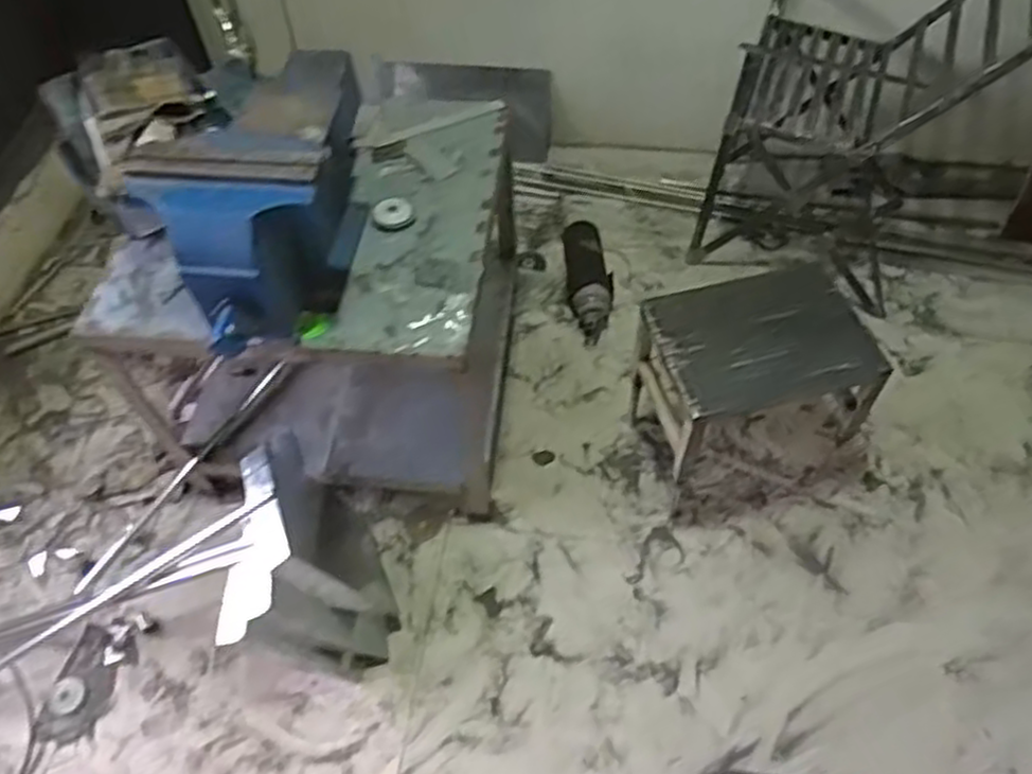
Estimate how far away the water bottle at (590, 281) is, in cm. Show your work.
Edge pixels: (583, 219), (592, 343)
Actual size ≈ 30.5 cm
Size in the image = √((592 − 583)² + (343 − 219)²) = 124 px
Focal length ≈ 790 px
Distance from the camera = focal length × actual size ÷ size in the image = 790 × 30.5 ÷ 124 = 194.3 cm
